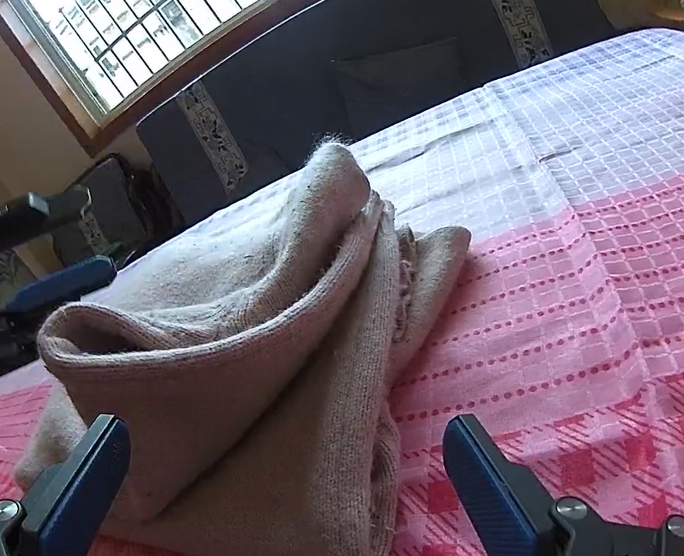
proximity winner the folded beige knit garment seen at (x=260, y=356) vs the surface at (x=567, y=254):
the folded beige knit garment seen at (x=260, y=356)
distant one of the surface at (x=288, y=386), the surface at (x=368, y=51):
the surface at (x=368, y=51)
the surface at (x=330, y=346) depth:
18.8 centimeters
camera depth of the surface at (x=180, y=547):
15.7 centimeters
